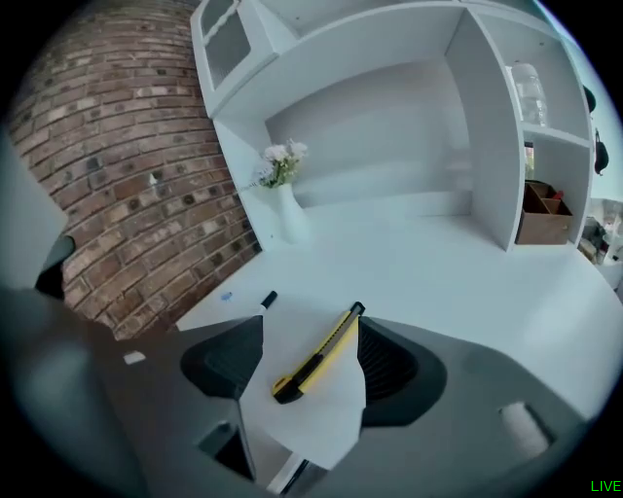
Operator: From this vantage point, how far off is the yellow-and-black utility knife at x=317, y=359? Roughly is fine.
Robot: Roughly 15 cm.
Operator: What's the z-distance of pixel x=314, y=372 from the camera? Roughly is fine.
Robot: Roughly 14 cm.
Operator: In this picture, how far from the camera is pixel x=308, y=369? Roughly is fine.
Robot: Roughly 14 cm.
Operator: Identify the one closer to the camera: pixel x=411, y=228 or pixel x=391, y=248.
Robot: Pixel x=391, y=248.
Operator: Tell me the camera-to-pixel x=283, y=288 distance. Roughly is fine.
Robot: Roughly 31 cm.
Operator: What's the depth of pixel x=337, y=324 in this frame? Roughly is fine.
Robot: Roughly 19 cm.
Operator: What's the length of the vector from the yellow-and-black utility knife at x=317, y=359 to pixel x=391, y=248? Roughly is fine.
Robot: Roughly 29 cm.
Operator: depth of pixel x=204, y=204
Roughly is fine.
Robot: Roughly 46 cm.
